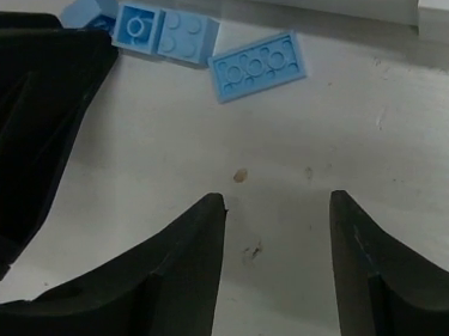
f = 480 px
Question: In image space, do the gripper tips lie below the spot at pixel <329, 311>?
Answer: No.

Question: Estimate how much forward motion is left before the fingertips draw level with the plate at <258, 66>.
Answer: About 1.6 inches, forward only.

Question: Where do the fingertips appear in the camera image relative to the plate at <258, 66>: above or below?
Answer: In the camera image, the fingertips are below the plate at <258, 66>.

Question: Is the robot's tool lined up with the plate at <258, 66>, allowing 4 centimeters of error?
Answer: yes

